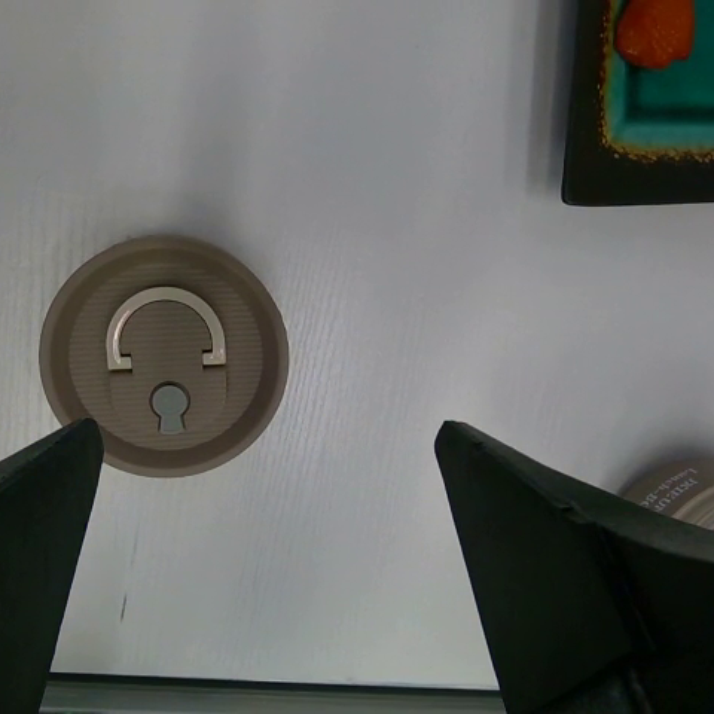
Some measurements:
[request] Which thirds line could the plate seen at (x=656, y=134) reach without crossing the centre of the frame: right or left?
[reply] right
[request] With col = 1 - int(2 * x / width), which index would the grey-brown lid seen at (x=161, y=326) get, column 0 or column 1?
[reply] column 1
